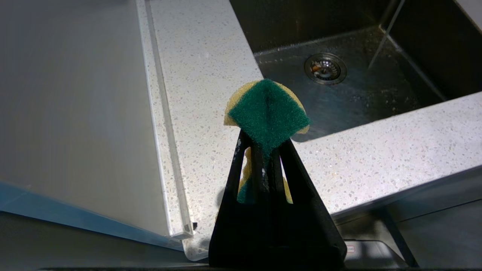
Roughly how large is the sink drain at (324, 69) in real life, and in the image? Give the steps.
Physical size ≈ 11.8 cm
Edge pixels: (304, 69), (346, 69)
Size in pixels = 346 − 304 = 42 px
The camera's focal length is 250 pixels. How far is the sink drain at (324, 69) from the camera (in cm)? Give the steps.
Depth = focal length × physical size ÷ size in pixels = 250 × 11.8 ÷ 42 = 70.2 cm
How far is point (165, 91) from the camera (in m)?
0.38
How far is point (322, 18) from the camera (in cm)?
66.8
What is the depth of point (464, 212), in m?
0.68
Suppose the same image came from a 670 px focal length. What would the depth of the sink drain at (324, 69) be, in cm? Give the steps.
Depth = focal length × physical size ÷ size in pixels = 670 × 11.8 ÷ 42 = 188.2 cm
